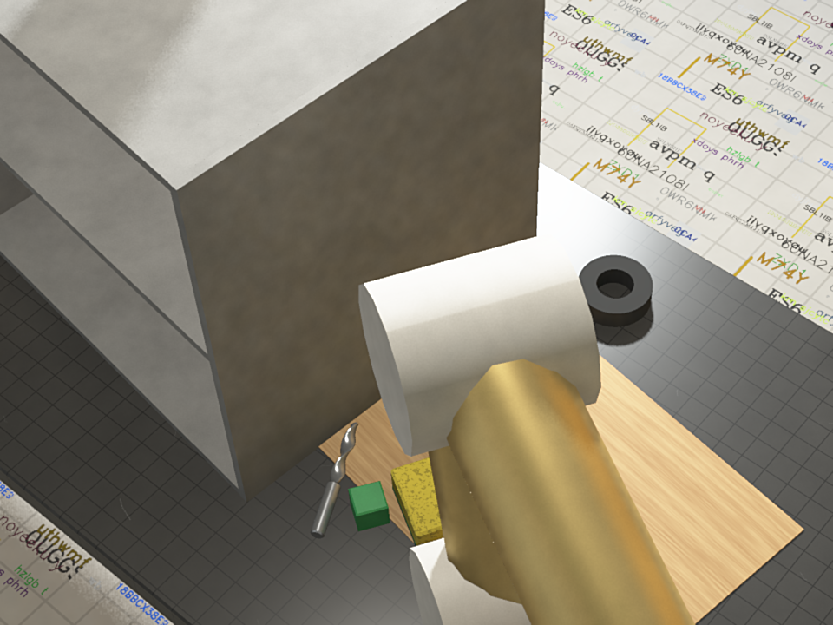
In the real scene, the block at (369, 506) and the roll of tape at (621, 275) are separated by 1.0 feet, point to point.
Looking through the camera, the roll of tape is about 4.6 feet away.
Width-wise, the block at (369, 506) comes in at 0.1 feet.
